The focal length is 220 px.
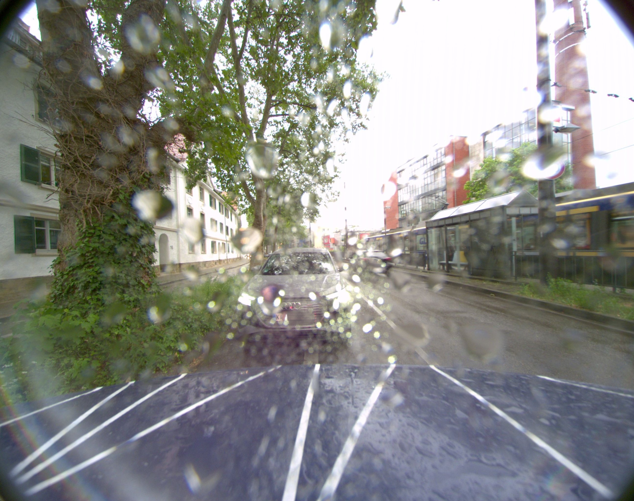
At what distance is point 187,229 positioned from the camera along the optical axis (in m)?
21.4

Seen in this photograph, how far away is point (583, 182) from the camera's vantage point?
28159 millimetres

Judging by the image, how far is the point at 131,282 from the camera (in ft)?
10.5

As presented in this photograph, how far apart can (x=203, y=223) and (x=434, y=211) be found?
112 feet

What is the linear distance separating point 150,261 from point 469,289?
362 inches

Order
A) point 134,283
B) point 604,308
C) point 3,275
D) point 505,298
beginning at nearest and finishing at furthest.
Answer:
point 134,283
point 604,308
point 505,298
point 3,275

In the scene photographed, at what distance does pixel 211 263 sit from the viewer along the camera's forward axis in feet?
89.7

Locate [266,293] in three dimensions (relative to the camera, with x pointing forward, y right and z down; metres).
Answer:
(3.56, -0.82, 0.64)

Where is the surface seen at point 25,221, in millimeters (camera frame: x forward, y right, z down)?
(9077, -11920, -1283)

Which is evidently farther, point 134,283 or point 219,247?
point 219,247

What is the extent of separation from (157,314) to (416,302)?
20.7 feet

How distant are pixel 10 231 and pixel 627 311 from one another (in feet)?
61.4

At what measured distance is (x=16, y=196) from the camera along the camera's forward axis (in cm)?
891

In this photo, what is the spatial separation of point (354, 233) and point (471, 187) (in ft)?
165

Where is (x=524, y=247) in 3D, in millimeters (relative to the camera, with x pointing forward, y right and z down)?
(7751, 7165, -198)

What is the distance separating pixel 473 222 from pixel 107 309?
10.9m

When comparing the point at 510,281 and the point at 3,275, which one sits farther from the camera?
the point at 3,275

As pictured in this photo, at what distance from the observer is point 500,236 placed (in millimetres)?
7776

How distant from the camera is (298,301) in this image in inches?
128

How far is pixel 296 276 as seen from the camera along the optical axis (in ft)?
18.3

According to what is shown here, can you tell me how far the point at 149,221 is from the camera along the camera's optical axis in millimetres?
3619

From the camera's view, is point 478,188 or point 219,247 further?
point 219,247

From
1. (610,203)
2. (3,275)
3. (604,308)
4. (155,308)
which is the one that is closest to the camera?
(155,308)
